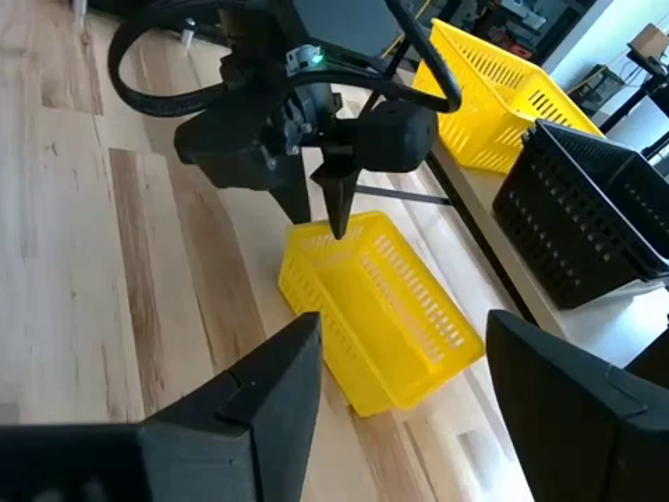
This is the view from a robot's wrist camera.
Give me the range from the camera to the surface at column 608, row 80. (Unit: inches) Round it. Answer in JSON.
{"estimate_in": 132}

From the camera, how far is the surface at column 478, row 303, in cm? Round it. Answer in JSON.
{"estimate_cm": 49}

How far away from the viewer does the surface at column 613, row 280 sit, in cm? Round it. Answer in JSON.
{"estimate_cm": 23}

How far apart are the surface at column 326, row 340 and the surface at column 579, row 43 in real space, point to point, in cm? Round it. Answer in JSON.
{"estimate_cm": 391}

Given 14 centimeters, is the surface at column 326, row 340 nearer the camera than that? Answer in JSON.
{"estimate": false}

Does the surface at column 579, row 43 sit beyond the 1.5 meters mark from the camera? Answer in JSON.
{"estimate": true}

